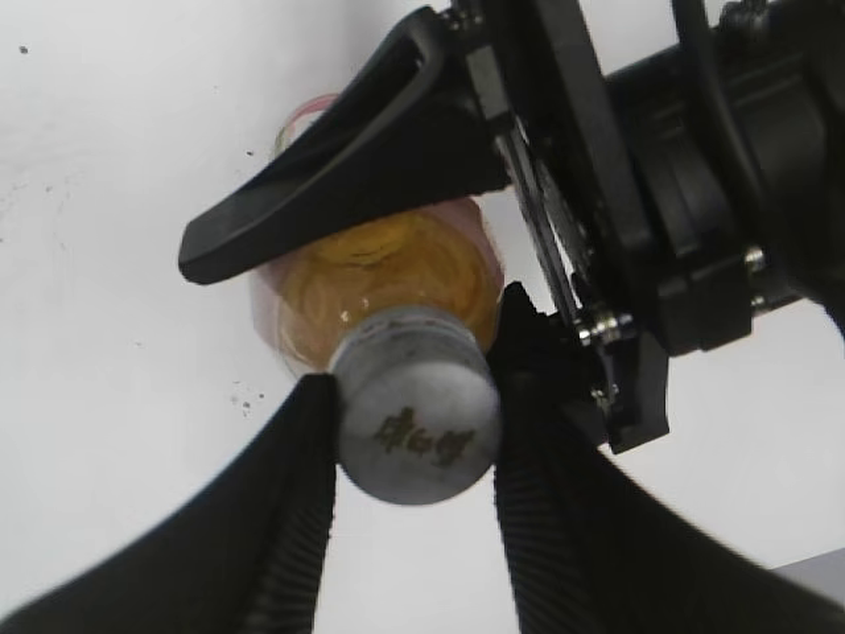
Please state the horizontal and vertical adjustment that aligns the gripper's axis with the grey cap. Use centimeters. left: 0.1 / up: 0.9
What's the camera depth reading for the grey cap (centimeters)? Just the number. 10.8
